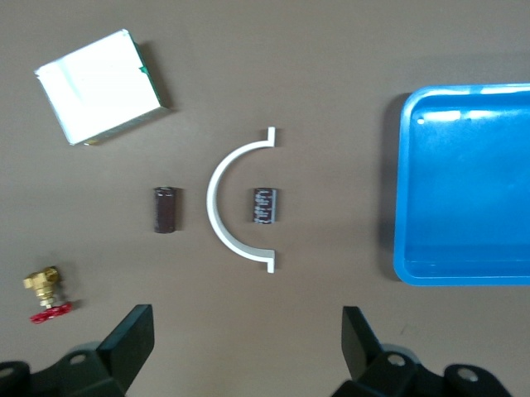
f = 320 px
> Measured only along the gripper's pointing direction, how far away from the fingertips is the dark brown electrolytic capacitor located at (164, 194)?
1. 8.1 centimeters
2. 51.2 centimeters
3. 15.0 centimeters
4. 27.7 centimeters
4
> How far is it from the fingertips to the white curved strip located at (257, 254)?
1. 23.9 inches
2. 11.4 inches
2
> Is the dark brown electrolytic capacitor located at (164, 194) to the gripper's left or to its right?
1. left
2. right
1
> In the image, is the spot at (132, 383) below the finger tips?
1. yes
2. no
1
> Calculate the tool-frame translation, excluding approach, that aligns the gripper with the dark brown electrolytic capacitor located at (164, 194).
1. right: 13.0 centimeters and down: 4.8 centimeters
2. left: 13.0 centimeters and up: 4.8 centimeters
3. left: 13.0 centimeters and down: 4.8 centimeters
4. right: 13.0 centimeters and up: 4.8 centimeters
2
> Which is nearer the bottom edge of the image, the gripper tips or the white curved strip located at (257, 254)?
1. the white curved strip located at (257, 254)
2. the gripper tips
2
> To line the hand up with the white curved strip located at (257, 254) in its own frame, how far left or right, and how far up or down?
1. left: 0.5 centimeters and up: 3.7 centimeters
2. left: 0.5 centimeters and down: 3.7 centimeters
2
